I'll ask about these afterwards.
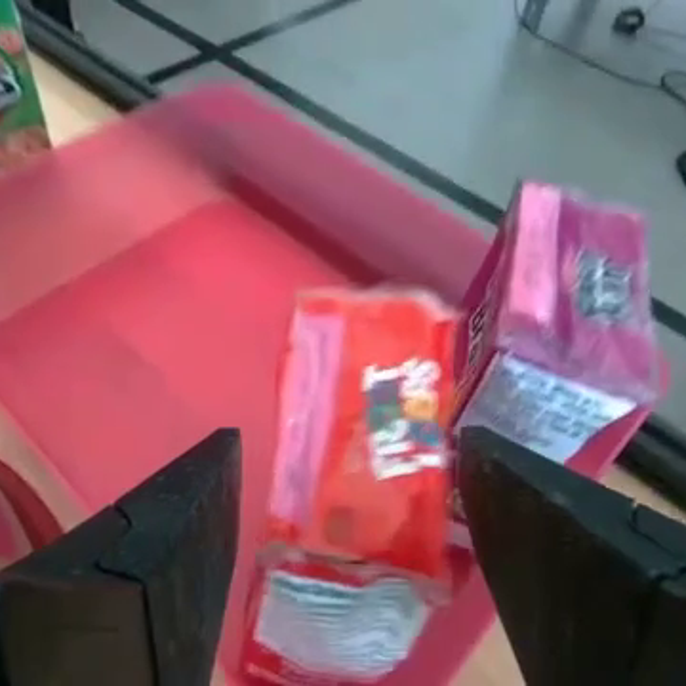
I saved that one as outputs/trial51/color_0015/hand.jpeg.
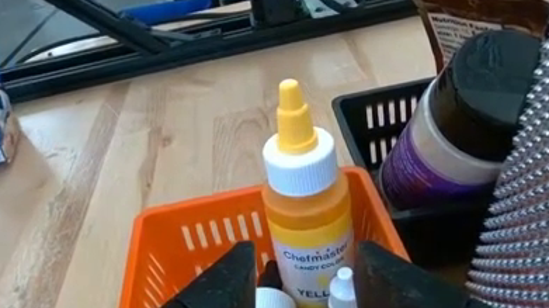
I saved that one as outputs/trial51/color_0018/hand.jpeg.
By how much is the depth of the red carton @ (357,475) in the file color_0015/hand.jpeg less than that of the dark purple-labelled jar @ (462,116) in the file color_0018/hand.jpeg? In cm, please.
3.8
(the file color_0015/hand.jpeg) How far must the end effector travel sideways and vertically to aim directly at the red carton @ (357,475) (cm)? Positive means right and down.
+0.3, +1.1
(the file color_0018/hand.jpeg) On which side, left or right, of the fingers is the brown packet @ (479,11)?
right
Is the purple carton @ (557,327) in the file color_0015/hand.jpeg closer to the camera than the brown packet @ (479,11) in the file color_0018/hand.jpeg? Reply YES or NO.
YES
